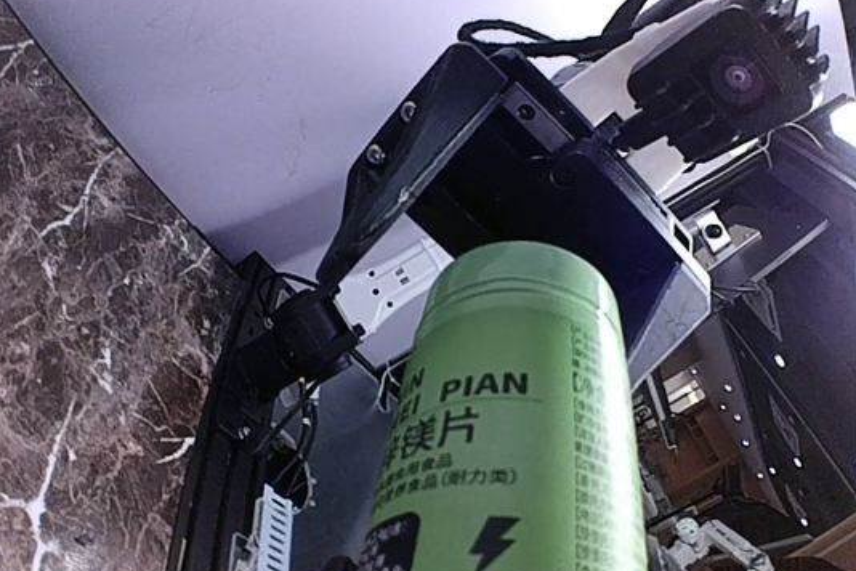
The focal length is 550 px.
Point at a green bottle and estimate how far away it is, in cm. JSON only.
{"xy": [505, 554], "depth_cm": 6.5}
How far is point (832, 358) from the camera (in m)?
4.07
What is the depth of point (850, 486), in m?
4.09
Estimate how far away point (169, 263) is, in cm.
52.9
